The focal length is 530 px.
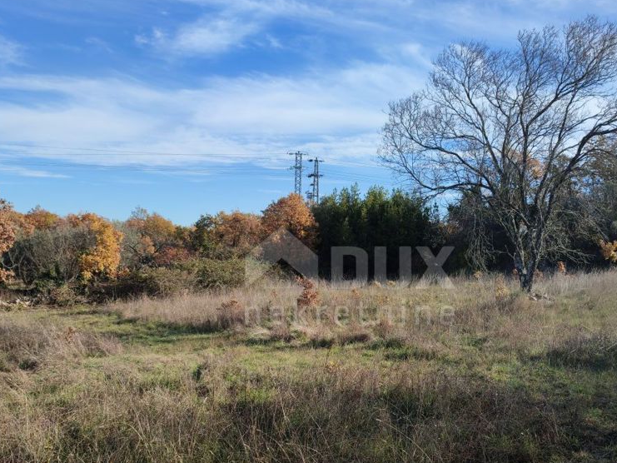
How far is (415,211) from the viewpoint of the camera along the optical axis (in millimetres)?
25231

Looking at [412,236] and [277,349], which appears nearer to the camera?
[277,349]

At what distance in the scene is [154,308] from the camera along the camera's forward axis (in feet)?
43.6

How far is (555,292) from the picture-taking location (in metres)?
13.9

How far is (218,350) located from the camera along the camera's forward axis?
8.69m

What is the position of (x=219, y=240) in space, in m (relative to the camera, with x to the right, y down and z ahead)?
(-4.17, 0.49, 25.63)

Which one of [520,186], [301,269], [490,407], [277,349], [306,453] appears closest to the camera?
[306,453]

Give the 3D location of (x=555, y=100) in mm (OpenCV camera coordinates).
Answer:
(6583, -3459, 13954)

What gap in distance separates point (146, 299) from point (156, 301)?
33 centimetres

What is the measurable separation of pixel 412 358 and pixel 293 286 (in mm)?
9582

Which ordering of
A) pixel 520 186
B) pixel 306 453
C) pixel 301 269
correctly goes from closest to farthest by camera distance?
pixel 306 453, pixel 520 186, pixel 301 269

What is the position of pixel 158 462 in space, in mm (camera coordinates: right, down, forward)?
(-1062, 1651, 3744)

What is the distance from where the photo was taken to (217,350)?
28.5ft

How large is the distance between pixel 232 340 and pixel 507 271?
1442 cm

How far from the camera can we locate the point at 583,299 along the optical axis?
12.0m

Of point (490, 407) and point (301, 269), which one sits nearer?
point (490, 407)

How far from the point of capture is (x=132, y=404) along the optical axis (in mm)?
4754

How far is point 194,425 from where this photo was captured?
14.0 ft

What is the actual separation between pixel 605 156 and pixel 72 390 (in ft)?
44.0

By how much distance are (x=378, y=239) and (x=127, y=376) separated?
2042 centimetres

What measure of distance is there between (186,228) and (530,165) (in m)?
18.2

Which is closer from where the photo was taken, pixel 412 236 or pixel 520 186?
pixel 520 186

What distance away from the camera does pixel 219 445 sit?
13.1 ft
